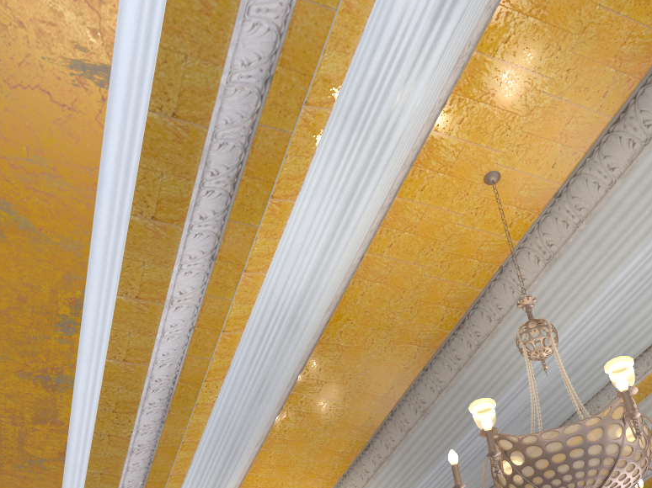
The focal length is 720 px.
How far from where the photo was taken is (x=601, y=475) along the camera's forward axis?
8.96 ft

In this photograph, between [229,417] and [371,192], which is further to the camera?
[229,417]

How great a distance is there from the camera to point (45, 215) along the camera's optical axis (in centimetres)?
212

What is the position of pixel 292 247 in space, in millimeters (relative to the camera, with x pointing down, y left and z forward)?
(24, 171, 3871)

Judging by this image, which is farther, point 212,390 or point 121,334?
point 212,390

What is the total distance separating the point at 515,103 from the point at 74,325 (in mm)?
2590

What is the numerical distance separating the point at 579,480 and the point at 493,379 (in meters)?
2.27

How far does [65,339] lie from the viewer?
246cm

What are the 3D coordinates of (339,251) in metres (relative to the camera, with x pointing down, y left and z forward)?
(0.04, -0.07, 3.95)

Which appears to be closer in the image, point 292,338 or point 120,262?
point 120,262

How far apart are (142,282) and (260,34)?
1114 mm

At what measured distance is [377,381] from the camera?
557 centimetres

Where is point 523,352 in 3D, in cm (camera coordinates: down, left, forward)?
(49, -93, 338)

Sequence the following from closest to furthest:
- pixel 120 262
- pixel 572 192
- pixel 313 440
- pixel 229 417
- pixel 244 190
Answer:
1. pixel 120 262
2. pixel 244 190
3. pixel 572 192
4. pixel 229 417
5. pixel 313 440

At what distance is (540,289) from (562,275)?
182 mm

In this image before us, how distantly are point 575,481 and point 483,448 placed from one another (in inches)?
108

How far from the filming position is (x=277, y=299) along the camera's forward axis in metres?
4.13

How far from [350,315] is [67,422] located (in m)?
2.54

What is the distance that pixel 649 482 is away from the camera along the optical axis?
468 centimetres

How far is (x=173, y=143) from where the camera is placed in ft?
8.74

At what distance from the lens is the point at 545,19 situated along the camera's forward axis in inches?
148

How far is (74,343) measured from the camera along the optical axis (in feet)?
8.12

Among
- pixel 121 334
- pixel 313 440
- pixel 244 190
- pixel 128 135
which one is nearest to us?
pixel 128 135
